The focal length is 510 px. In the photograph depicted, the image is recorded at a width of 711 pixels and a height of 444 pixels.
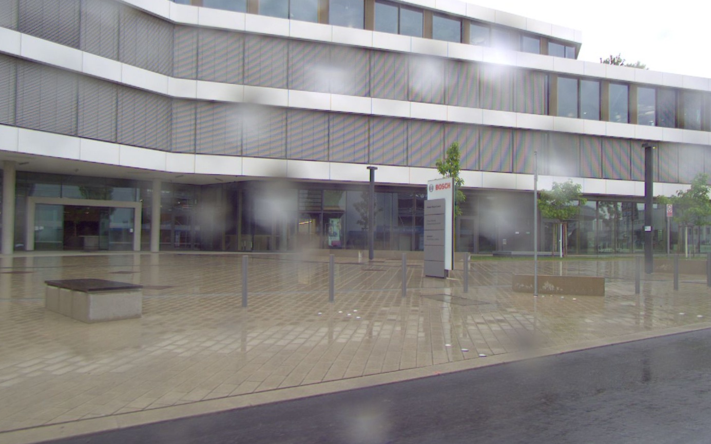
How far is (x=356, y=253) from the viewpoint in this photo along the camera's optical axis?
89.0 ft

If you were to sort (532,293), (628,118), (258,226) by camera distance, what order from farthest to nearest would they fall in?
(628,118)
(258,226)
(532,293)

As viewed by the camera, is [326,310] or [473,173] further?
[473,173]

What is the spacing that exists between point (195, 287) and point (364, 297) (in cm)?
411

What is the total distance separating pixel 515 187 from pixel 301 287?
29000mm

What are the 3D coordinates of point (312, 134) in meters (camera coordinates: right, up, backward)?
(-2.71, 5.29, -31.90)

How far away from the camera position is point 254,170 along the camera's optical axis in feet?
99.7

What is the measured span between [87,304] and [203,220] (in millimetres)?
28403

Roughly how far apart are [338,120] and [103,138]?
13661 mm

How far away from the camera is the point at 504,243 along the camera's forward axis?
36.8 metres

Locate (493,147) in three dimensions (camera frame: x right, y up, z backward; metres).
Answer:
(9.75, 5.06, -35.80)

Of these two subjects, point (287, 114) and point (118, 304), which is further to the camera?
point (287, 114)

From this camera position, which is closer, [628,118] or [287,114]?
[287,114]

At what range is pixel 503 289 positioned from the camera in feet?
38.7

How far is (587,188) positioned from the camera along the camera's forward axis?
37.7m

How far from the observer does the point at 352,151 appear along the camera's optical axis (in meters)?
32.7

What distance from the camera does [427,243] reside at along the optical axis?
1578 cm

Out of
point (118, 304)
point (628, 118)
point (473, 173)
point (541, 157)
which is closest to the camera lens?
point (118, 304)

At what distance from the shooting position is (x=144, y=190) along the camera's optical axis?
3488 cm

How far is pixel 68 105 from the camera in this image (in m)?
25.0

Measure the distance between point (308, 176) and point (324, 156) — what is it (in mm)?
1619

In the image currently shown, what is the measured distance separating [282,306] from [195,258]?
27.7 meters

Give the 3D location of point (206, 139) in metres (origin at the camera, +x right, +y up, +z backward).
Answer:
(-8.92, 4.74, -30.09)
